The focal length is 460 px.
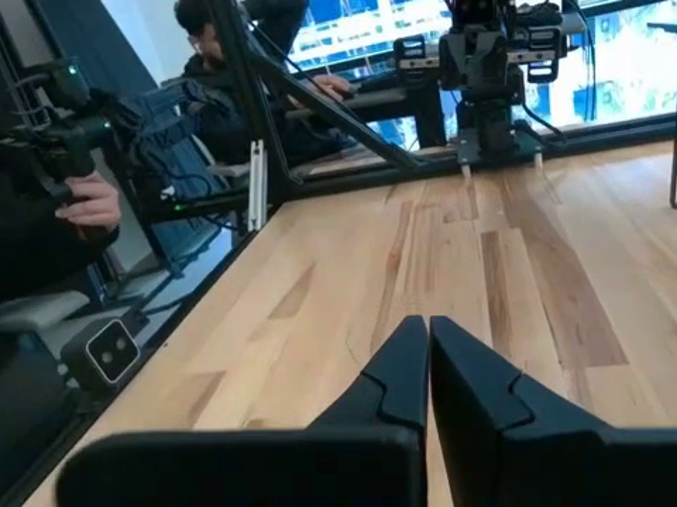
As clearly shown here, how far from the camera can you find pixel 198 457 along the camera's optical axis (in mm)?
36

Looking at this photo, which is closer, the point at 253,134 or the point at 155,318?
the point at 155,318

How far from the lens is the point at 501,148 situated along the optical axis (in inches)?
26.23

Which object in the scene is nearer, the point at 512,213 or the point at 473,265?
the point at 473,265

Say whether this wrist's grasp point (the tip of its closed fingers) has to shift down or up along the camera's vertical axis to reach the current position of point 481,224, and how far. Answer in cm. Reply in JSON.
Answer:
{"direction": "up", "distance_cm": 5.2}

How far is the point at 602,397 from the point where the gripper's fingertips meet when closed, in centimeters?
22.2

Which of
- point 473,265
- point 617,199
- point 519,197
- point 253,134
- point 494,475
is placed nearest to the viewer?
point 494,475

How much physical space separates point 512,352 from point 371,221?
32.7 centimetres

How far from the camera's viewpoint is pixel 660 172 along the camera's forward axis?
516mm

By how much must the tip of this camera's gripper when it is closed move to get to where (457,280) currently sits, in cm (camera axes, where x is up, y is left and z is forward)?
(-0.8, -9.1, 32.0)

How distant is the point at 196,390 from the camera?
15.23 inches

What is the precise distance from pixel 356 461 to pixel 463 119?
0.718m

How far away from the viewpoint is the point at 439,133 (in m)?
1.167

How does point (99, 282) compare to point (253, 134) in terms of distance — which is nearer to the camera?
point (253, 134)

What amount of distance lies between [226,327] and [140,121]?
486 mm

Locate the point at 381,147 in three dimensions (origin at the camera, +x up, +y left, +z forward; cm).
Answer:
(16.6, -6.9, 71.1)

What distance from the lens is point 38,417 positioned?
2.211 feet

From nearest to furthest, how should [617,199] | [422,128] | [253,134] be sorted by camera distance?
1. [617,199]
2. [253,134]
3. [422,128]

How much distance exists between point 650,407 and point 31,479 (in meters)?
0.417

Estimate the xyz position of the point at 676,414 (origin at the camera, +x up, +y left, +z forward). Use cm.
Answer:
(-9.3, -19.3, 23.9)

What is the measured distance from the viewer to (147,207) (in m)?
0.863

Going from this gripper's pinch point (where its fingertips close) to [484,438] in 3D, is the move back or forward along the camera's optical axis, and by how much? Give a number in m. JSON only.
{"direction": "back", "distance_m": 0.045}

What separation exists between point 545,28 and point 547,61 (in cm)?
3.3

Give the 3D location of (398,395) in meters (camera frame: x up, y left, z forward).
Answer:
(-0.021, -0.009, 0.066)

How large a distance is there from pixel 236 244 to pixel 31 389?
0.346m

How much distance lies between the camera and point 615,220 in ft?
1.472

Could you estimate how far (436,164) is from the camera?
2.307ft
